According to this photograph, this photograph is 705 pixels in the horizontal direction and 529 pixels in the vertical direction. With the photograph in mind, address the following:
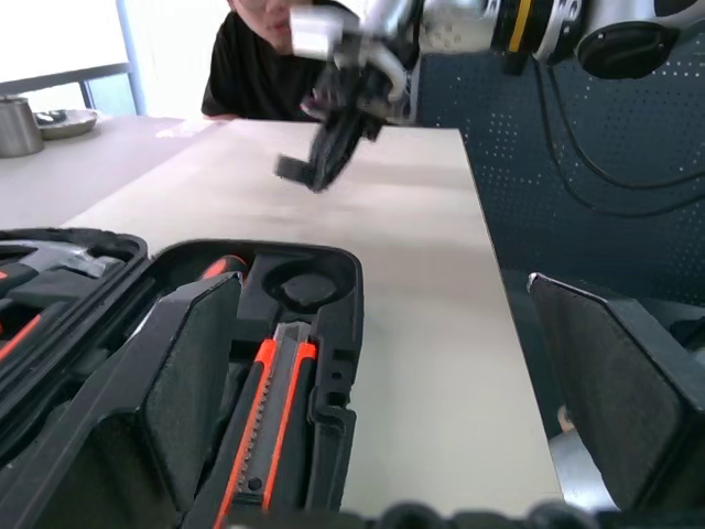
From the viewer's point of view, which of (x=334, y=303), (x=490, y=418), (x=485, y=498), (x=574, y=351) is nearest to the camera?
(x=574, y=351)

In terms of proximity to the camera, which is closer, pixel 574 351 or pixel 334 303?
pixel 574 351

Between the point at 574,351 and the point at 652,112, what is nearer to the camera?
the point at 574,351

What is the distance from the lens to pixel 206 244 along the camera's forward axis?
0.972 ft

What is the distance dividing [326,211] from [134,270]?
7.64 inches

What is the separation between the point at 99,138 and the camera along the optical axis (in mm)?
668

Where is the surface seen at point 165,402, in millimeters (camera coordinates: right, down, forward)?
(-27, 20, 64)

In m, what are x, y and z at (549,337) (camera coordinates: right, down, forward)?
(0.044, 0.016, 0.098)

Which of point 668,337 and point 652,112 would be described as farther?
point 652,112

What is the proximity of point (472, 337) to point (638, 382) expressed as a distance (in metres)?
0.197

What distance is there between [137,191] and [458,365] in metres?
0.392

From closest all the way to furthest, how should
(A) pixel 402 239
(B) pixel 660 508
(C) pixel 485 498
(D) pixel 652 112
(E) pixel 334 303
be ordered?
(B) pixel 660 508, (C) pixel 485 498, (E) pixel 334 303, (A) pixel 402 239, (D) pixel 652 112

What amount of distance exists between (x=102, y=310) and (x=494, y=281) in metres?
0.250

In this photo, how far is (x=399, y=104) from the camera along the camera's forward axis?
34.8cm

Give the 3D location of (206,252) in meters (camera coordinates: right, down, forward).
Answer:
(-0.098, -0.010, 0.295)

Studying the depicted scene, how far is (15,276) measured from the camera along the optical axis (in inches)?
10.16

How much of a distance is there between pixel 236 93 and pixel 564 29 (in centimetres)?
79.3

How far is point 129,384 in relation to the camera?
6.1cm

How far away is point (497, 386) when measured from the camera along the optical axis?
22.6cm

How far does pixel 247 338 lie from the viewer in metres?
0.224

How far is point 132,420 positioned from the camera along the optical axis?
0.190 ft

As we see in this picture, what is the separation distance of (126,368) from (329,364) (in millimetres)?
143

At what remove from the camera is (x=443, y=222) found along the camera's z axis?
0.402 metres
